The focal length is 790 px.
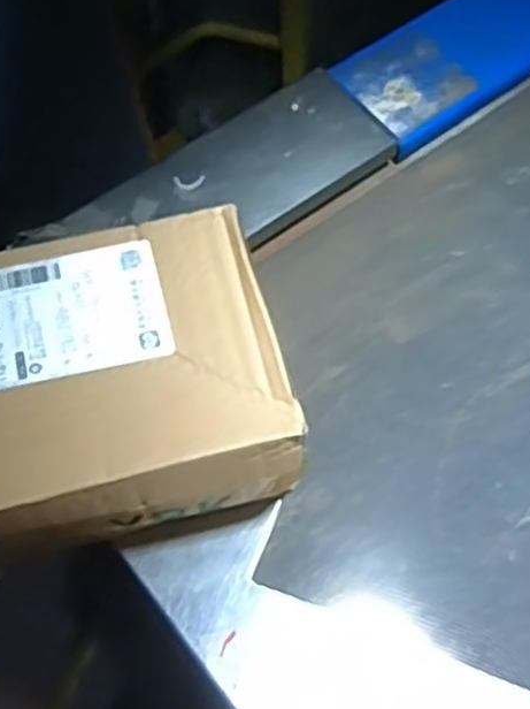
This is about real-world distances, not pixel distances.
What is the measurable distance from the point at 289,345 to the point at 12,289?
23.4 centimetres

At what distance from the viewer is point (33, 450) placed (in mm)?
429

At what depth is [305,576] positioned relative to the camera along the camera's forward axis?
543 mm

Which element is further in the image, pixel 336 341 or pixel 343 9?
pixel 343 9

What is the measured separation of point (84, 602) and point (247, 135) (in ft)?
2.841

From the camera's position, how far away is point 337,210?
2.243 ft

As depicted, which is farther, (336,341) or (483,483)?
(336,341)

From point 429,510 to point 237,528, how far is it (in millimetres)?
142

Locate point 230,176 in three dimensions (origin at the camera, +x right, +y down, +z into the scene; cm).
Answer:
(-2.8, -14.6, 66.8)

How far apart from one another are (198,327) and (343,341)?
0.200 meters

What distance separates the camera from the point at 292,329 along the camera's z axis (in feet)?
2.086

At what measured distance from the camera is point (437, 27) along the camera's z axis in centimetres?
75.7

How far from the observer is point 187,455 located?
1.390 ft

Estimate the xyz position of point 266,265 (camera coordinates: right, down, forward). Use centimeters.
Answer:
(0.2, -7.2, 65.6)

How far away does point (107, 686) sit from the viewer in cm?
125.9

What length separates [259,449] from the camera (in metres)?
0.430

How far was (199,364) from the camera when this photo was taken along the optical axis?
0.454 meters

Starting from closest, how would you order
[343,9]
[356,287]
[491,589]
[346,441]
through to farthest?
[491,589]
[346,441]
[356,287]
[343,9]

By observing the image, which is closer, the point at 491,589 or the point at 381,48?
the point at 491,589

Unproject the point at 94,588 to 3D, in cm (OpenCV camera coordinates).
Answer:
(-27.4, 37.8, 125.6)

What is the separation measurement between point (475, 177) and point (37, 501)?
48.6 cm

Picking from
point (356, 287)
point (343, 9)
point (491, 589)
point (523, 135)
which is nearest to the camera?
point (491, 589)

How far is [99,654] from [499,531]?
0.902m
